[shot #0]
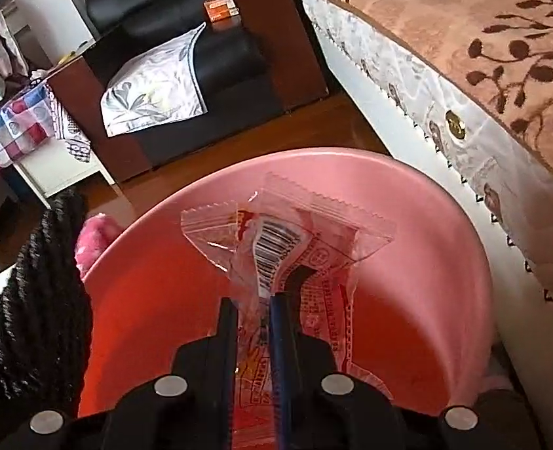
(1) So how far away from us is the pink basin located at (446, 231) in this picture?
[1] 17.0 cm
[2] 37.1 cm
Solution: [1]
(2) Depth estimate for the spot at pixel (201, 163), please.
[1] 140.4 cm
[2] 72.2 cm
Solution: [1]
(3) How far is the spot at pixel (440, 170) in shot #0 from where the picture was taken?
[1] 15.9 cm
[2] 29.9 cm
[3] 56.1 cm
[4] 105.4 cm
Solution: [3]
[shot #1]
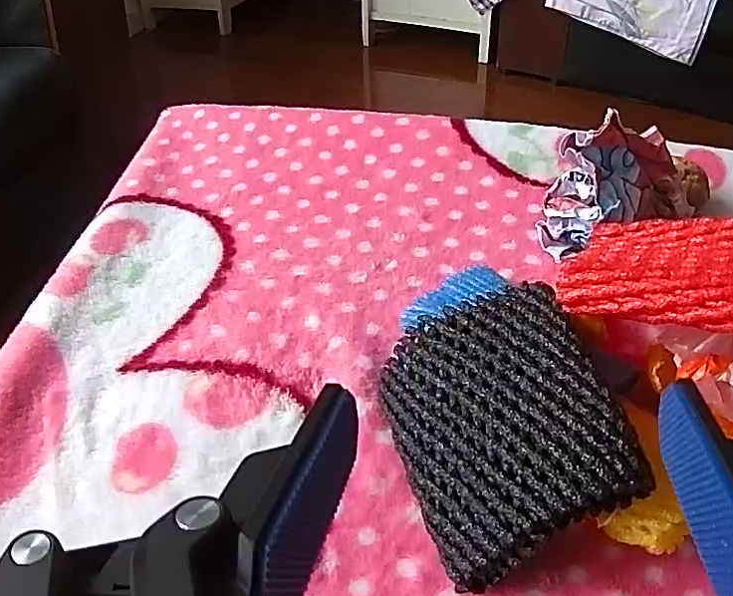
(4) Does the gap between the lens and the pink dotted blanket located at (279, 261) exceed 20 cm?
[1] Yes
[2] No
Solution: [1]
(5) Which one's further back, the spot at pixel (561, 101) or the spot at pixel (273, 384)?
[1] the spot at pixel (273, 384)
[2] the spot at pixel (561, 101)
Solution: [2]
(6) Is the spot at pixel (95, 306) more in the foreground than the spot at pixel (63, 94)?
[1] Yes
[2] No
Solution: [1]
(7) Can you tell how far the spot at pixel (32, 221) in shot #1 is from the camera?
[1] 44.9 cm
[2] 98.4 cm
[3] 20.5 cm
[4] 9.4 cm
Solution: [2]
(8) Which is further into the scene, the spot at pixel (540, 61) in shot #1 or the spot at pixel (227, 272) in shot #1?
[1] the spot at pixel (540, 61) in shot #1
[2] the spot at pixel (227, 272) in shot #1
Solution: [1]
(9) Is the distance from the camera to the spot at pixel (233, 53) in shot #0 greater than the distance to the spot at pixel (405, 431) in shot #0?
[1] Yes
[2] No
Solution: [1]
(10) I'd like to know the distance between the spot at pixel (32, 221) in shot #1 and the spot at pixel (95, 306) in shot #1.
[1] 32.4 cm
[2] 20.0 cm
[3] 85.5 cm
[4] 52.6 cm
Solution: [3]
